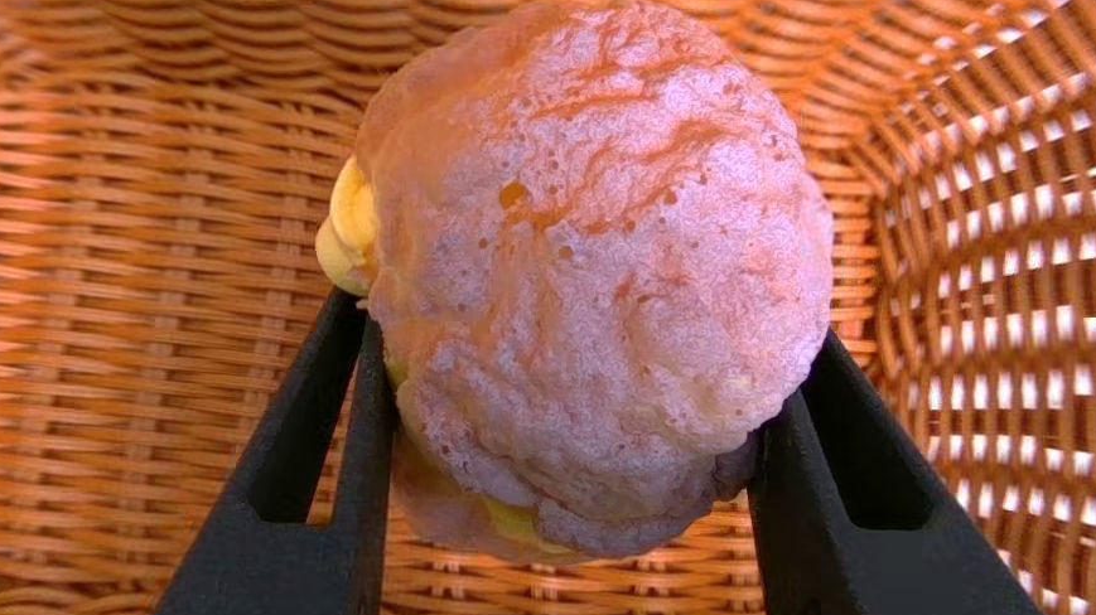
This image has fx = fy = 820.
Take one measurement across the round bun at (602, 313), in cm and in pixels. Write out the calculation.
True size ≈ 6.5 cm
Edge pixels: (580, 6), (621, 555)
Size in pixels = √((621 − 580)² + (555 − 6)²) = 551 px
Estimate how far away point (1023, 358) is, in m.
0.175
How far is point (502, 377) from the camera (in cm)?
8.8
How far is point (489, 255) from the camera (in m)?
0.088
